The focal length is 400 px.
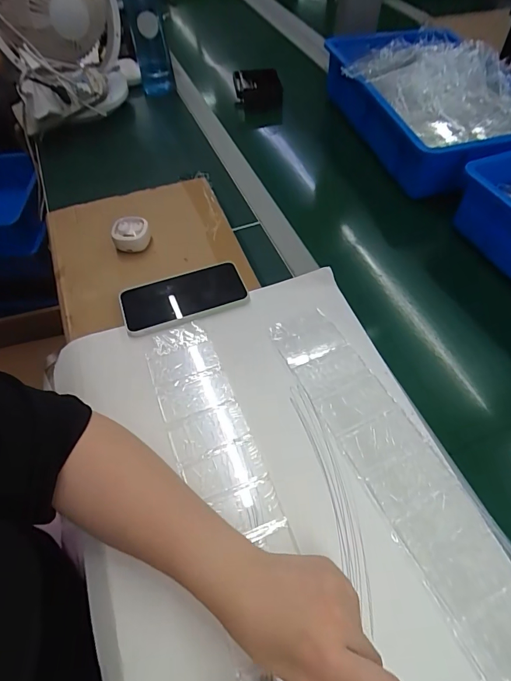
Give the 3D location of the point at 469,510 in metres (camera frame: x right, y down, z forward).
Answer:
(0.205, 0.162, 0.373)

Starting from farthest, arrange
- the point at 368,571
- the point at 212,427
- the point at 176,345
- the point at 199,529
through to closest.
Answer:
1. the point at 176,345
2. the point at 212,427
3. the point at 368,571
4. the point at 199,529

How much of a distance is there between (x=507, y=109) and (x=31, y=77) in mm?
864

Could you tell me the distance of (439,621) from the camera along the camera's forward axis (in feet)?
1.072

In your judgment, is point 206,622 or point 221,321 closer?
point 206,622

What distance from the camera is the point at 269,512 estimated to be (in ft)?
1.243

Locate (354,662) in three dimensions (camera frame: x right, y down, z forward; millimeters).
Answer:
(64, 208, 253)

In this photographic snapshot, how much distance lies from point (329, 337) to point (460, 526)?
0.237 metres

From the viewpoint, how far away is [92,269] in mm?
587

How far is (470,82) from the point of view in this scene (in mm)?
665

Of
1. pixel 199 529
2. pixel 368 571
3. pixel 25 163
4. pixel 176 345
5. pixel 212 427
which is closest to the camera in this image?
pixel 199 529

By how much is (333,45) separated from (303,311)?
722 millimetres

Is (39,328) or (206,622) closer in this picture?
(206,622)

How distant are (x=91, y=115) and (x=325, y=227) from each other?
3.148ft

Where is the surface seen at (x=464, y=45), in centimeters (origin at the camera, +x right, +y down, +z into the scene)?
(36.5, -51.3, 69.3)

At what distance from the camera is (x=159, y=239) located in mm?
604

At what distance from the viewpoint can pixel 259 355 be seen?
1.550ft

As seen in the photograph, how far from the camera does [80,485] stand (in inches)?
12.67

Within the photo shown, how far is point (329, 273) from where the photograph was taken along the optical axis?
53.6 centimetres

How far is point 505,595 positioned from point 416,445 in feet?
0.461

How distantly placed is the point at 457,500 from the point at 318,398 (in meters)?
0.167

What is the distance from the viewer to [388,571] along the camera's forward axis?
1.142 feet
